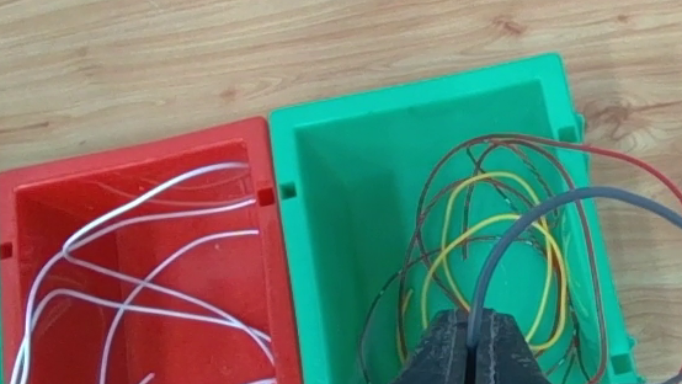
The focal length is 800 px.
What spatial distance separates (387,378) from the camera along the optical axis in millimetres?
367

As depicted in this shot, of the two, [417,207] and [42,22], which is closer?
[417,207]

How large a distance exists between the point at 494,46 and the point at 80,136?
0.22 meters

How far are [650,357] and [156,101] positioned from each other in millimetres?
283

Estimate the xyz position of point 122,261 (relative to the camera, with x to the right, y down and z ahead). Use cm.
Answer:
(-10.7, 3.6, 41.8)

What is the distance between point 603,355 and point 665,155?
0.13m

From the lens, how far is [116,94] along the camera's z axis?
45.0cm

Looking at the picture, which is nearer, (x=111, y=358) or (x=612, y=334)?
(x=612, y=334)

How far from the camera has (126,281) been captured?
1.323ft

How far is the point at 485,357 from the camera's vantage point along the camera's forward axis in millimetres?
113

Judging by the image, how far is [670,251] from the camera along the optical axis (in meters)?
0.35

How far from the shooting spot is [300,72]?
1.393 feet

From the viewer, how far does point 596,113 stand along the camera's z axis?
0.38 metres

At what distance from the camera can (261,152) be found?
331 millimetres

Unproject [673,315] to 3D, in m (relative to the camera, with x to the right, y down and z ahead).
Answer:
(0.152, 0.056, 0.342)

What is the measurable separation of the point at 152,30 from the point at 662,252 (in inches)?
11.52

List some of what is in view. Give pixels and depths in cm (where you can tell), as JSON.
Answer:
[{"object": "grey cable", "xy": [598, 191]}, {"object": "red bin", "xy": [136, 156], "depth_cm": 34.6}]
